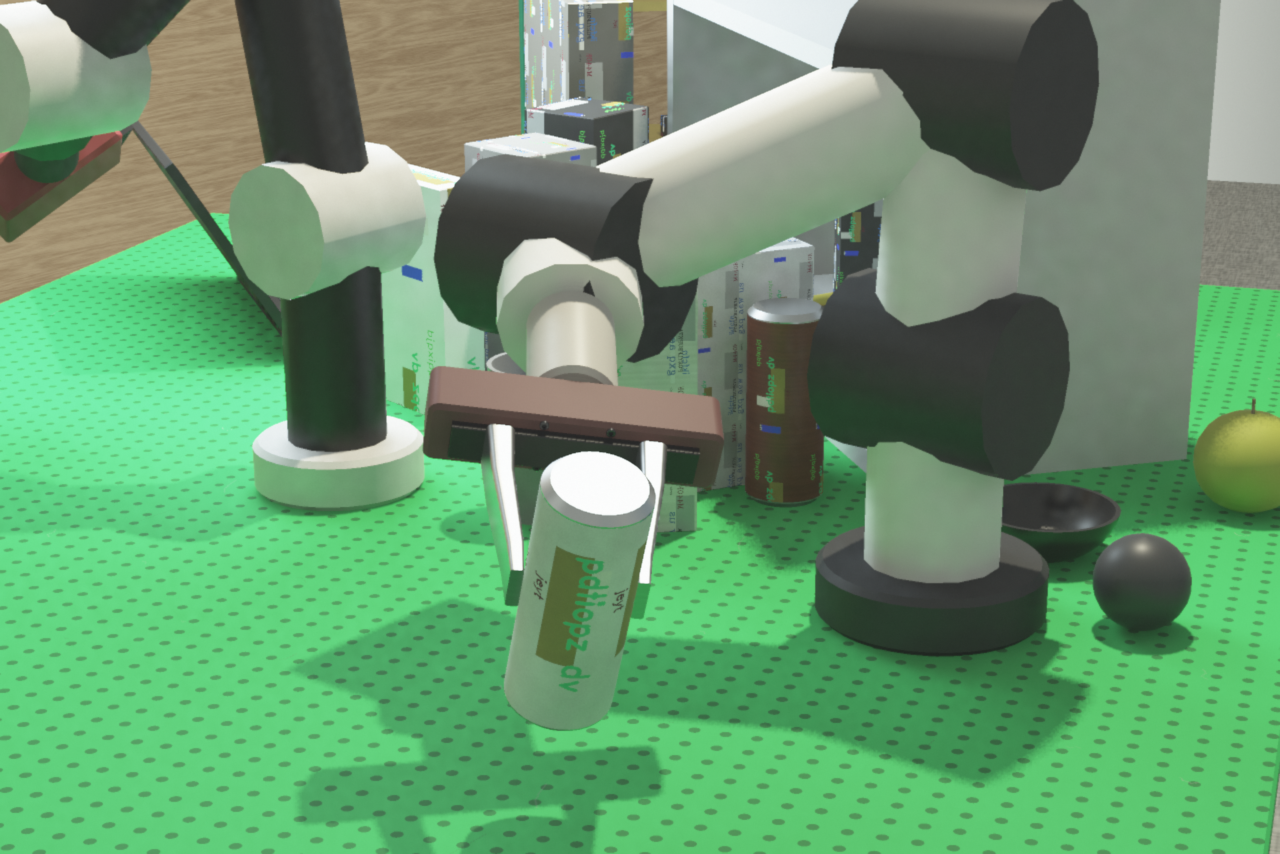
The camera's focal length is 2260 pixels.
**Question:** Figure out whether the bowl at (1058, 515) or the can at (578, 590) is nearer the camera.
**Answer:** The can.

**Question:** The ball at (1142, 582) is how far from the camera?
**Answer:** 1.29 metres.

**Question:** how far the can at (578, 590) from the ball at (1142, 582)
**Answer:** 0.41 metres.

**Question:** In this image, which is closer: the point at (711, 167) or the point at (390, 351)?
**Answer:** The point at (711, 167).

